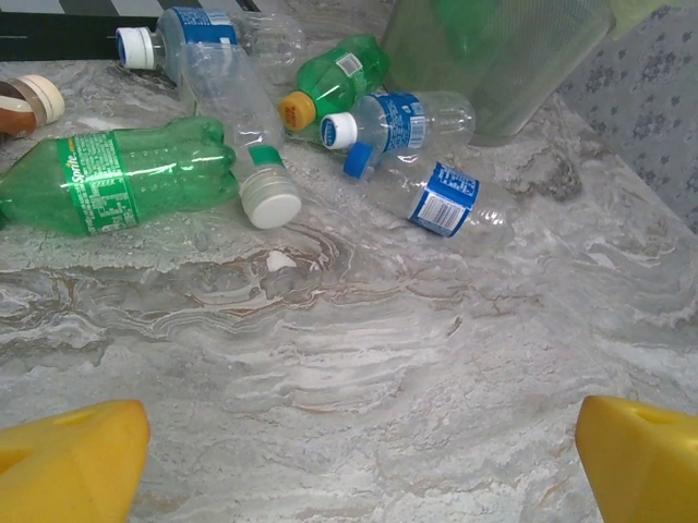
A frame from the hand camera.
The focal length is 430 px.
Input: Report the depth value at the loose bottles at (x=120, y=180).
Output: 25.0 centimeters or so.
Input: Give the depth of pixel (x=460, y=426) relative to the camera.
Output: Approximately 29.5 centimeters.
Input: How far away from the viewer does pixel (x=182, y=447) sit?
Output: Somewhere near 23.0 centimeters.
